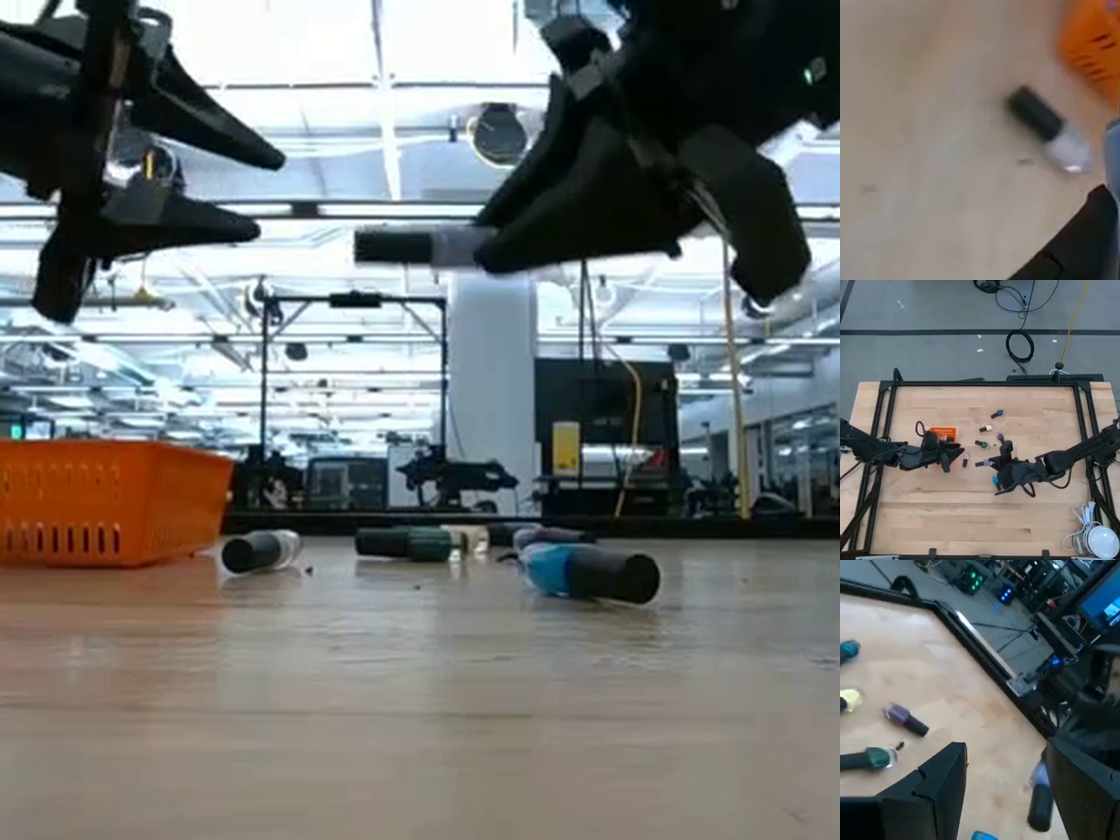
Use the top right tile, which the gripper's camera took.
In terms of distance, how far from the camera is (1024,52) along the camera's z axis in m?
0.28

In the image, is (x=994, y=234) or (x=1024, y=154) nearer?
(x=994, y=234)

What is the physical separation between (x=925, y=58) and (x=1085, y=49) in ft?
0.32

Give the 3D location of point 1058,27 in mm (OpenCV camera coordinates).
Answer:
(49, -70, 297)

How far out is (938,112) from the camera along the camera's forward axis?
0.24 m

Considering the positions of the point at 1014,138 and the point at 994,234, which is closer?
the point at 994,234

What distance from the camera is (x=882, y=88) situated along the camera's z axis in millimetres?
224

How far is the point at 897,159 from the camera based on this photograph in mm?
219

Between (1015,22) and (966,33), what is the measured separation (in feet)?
0.12

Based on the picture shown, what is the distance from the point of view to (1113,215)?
0.09 metres

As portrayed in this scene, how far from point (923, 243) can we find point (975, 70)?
3.56 inches

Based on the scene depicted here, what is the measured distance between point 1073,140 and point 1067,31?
0.07 metres

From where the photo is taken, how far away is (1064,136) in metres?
0.26

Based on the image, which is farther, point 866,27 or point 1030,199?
point 1030,199

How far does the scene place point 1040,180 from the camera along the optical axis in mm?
257

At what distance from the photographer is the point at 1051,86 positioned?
0.28 meters

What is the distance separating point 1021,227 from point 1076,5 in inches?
5.97

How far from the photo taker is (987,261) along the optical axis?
0.23 meters

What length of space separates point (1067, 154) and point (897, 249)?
0.323ft

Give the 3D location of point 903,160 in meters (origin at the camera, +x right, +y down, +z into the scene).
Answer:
(-0.031, 0.009, 0.220)

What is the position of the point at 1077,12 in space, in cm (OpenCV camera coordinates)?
(5.9, -7.8, 29.0)
